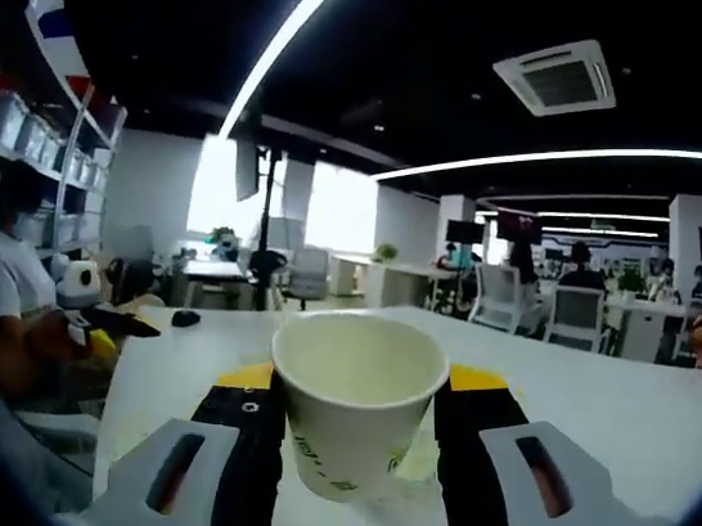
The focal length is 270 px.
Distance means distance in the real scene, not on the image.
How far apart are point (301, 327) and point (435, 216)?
722.8 cm

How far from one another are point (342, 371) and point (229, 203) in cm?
503.2

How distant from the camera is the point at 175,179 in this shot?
3907mm

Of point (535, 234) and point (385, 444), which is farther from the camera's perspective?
point (535, 234)

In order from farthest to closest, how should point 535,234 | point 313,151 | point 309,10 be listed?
point 313,151
point 535,234
point 309,10

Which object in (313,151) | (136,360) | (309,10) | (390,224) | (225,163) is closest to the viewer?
(136,360)

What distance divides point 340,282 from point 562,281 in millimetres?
3848

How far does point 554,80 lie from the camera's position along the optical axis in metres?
1.308

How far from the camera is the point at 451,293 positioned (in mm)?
4375

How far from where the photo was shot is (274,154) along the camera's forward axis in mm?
1071

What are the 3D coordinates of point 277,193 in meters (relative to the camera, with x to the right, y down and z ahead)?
(-1.419, -1.312, 4.951)

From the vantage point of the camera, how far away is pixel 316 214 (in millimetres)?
5551

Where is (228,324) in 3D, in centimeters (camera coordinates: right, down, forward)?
(-35.6, 18.4, 72.1)

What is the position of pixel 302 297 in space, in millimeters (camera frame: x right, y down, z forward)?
(-576, 419, 3216)

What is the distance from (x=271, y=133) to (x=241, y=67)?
2.005 meters

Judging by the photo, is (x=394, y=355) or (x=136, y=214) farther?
(x=136, y=214)

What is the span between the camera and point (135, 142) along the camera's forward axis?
3.332 meters

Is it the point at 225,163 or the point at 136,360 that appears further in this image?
the point at 225,163

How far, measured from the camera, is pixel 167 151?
3737mm

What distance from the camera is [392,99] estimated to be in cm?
295.5

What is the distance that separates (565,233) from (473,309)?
487.2 centimetres

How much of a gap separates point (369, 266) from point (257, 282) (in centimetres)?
346.6

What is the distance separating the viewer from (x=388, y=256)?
4724 mm
